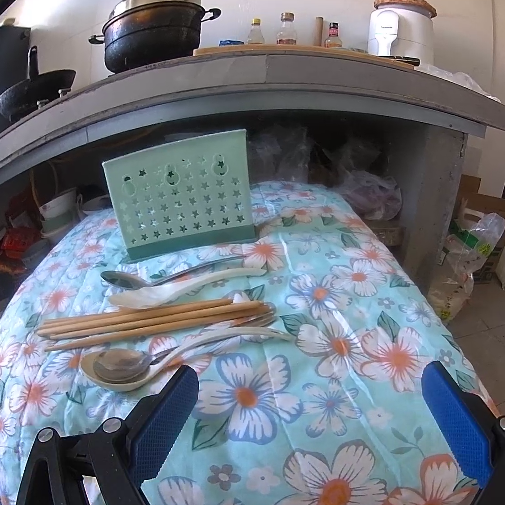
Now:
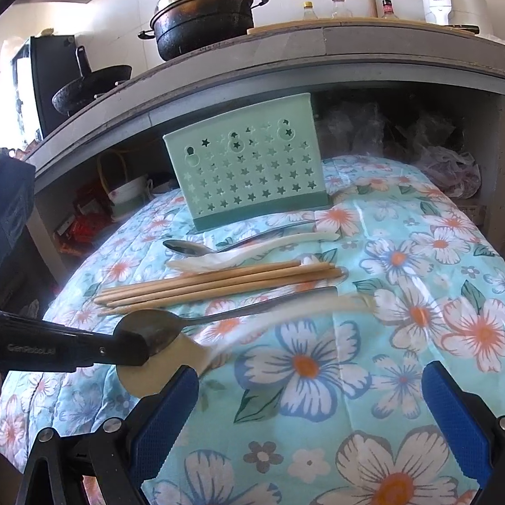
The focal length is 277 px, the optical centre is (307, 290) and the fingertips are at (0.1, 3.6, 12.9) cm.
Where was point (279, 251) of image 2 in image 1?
[211, 287]
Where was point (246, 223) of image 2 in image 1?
[178, 255]
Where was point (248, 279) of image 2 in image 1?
[185, 317]
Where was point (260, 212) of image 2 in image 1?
[191, 244]
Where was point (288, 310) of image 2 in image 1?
[225, 347]
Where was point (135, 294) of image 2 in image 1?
[78, 328]
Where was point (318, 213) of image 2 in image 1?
[245, 247]
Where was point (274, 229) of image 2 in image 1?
[205, 263]
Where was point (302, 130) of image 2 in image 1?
[235, 166]
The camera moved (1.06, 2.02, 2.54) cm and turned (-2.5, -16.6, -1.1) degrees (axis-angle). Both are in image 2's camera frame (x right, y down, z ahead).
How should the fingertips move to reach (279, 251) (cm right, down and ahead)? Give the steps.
Same point in image 1: (211, 287)
Lens distortion: small
Corrected for the turn = (211, 287) rotated by (2.5, 16.6, 1.1) degrees = (295, 274)
Shift in y = 274 − 251 = 23 px
Pixels from centre = 274 − 290 = -16 px
Depth = (focal length × move down − pixels from centre × move ahead) / shift = (277 × 2.02 − (-16) × 2.54) / 23 = (559.54 − (-40.64)) / 23 = 600.18 / 23 = 26.1 cm
Right of the camera ≈ -2.8 cm
Down from the camera ≈ -3.8 cm
From the fingertips = (right, down, depth) − fingertips = (-2.8, -3.8, 26.1) − (0.1, 3.6, 12.9) = (-2.9, -7.4, 13.2) cm
Between the fingers? no
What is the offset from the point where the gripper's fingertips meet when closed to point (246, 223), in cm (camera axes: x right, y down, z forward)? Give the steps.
Same point in image 1: (178, 255)
Lens distortion: large, but it mostly cancels out here
Corrected for the turn = (178, 255) rotated by (2.5, 16.6, 1.1) degrees = (266, 244)
Shift in y = 244 − 223 = 21 px
Pixels from centre = 244 − 290 = -46 px
Depth = (focal length × move down − pixels from centre × move ahead) / shift = (277 × 2.02 − (-46) × 2.54) / 21 = (559.54 − (-116.84)) / 21 = 676.38 / 21 = 32.2 cm
Right of the camera ≈ -7.5 cm
Down from the camera ≈ -8.2 cm
From the fingertips = (right, down, depth) − fingertips = (-7.5, -8.2, 32.2) − (0.1, 3.6, 12.9) = (-7.6, -11.8, 19.3) cm
Between the fingers? no
